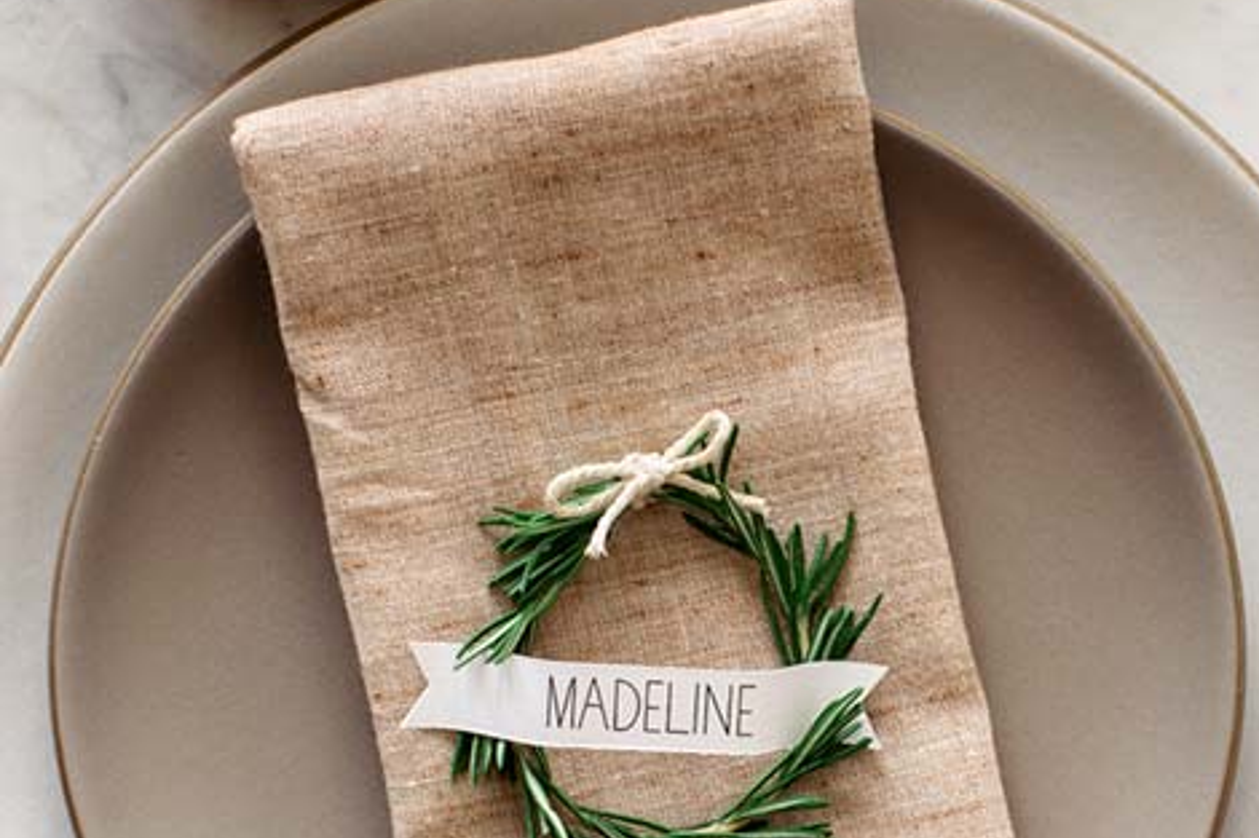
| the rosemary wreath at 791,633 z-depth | 57.3cm |
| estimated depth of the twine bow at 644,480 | 56.5cm |
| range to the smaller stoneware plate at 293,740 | 58.8cm |
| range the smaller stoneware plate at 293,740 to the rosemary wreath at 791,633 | 9.5cm |
